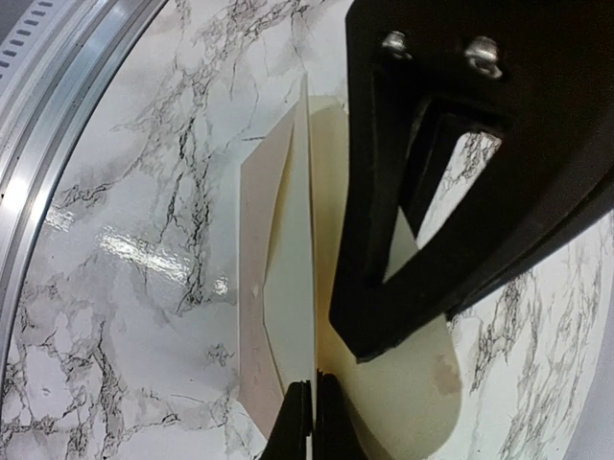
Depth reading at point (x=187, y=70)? approximately 0.214 m
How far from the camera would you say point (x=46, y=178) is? approximately 0.181 m
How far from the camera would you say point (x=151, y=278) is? approximately 0.196 m
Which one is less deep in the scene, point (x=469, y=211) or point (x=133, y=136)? point (x=469, y=211)
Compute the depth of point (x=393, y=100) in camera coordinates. approximately 0.067 m
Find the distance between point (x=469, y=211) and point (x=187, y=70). approximately 0.229 m
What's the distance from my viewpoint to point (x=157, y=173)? approximately 0.204 m
